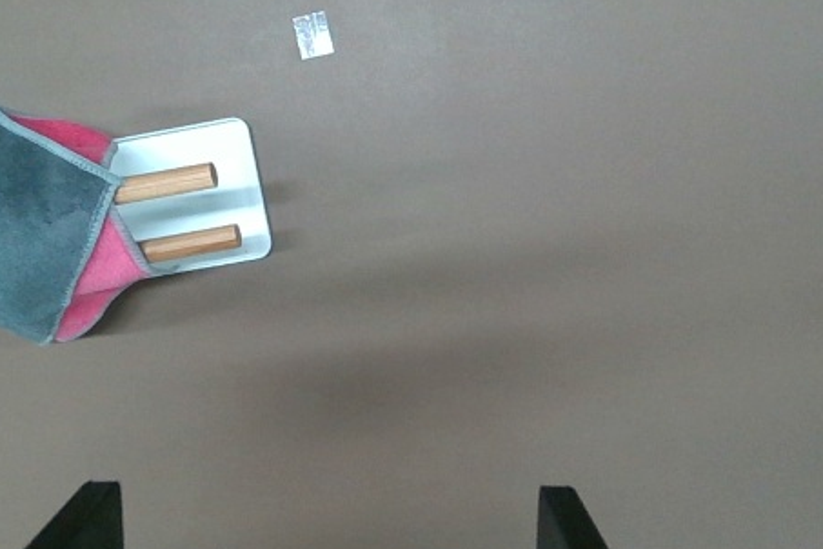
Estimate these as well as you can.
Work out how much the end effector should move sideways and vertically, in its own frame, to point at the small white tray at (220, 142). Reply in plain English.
Move the gripper 4.2 inches left and 3.8 inches up.
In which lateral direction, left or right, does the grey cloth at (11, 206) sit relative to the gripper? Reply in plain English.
Looks like left.
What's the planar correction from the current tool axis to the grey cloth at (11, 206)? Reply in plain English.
The in-plane displacement from the gripper axis to the grey cloth at (11, 206) amounts to 7.9 inches left and 2.2 inches up.
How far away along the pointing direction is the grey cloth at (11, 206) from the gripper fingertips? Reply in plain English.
About 9.6 inches, forward only.
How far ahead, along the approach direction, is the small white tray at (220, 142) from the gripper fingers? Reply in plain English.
About 14.4 inches along the axis.
